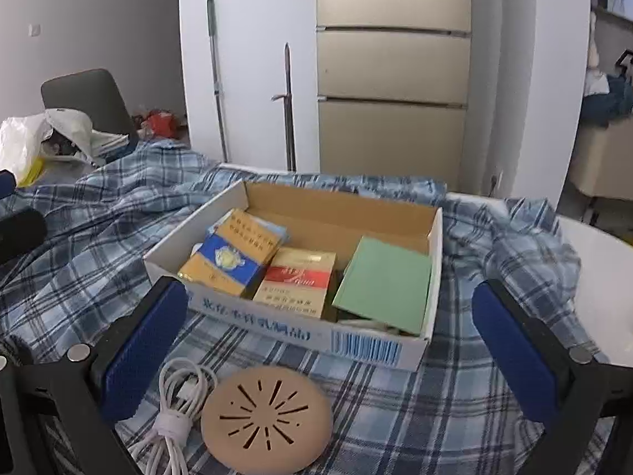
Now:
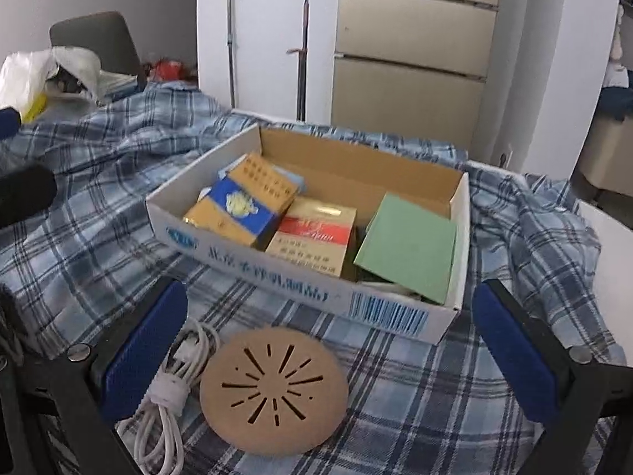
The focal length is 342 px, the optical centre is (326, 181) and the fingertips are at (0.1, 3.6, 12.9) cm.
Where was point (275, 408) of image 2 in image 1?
[267, 435]
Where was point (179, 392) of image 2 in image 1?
[183, 425]
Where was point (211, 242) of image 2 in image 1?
[204, 294]
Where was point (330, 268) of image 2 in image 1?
[311, 311]
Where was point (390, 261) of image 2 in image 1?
[368, 300]
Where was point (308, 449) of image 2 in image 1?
[298, 469]
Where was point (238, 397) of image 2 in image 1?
[234, 427]
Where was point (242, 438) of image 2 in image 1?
[239, 462]
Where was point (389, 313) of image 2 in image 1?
[366, 347]
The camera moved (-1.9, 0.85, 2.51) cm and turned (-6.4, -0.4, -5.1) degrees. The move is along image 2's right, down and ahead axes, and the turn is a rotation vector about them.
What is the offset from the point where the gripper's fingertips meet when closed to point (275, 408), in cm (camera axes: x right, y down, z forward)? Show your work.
Same point in image 1: (267, 435)
Lens distortion: too large to triangulate
Depth ≈ 14.9 cm
Right of the camera ≈ -2.7 cm
Down from the camera ≈ 11.9 cm
From the fingertips = (right, down, depth) − fingertips = (-2.7, 11.9, 14.9) − (0.1, 3.6, 12.9) = (-2.8, 8.3, 2.0) cm
Would closing now pinch that exact spot? no
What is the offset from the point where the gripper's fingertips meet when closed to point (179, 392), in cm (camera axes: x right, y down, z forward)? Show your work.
Same point in image 1: (183, 425)
Lens distortion: too large to triangulate
Depth ≈ 14.6 cm
Right of the camera ≈ -7.9 cm
Down from the camera ≈ 11.3 cm
From the fingertips = (right, down, depth) − fingertips = (-7.9, 11.3, 14.6) − (0.1, 3.6, 12.9) = (-8.0, 7.7, 1.7) cm
Would closing now pinch that exact spot? no
